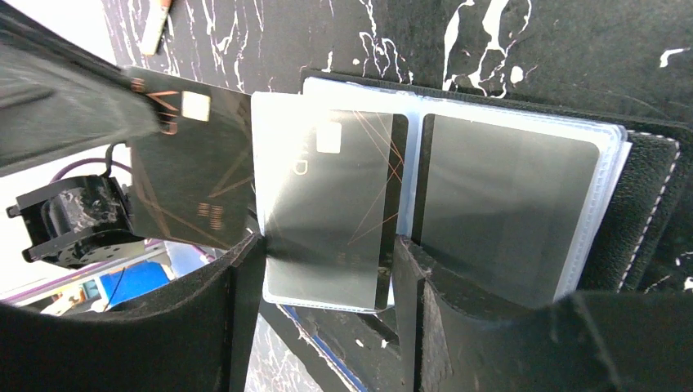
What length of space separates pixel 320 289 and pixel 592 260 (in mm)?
99

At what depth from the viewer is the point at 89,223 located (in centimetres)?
32.3

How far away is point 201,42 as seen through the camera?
275mm

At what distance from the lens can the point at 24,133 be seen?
13.2 cm

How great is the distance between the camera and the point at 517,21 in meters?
0.10

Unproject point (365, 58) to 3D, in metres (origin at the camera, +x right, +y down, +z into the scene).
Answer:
(0.008, -0.061, 0.152)

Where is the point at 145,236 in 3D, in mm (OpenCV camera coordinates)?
(-97, 18, 170)

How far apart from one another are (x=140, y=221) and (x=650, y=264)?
0.635 feet

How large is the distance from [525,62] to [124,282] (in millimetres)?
821

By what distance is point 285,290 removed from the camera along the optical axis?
0.507 ft

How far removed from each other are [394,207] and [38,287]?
0.74 m

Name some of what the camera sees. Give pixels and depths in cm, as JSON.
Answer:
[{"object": "grey card", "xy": [506, 212], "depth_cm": 11.5}, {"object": "dark credit card", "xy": [192, 171], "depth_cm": 15.5}]

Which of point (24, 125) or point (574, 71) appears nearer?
point (574, 71)

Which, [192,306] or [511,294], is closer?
[192,306]

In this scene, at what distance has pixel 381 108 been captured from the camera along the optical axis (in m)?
0.12

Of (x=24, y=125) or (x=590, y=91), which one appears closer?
(x=590, y=91)

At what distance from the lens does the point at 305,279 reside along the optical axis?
5.95 inches

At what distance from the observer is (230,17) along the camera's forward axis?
0.23 m
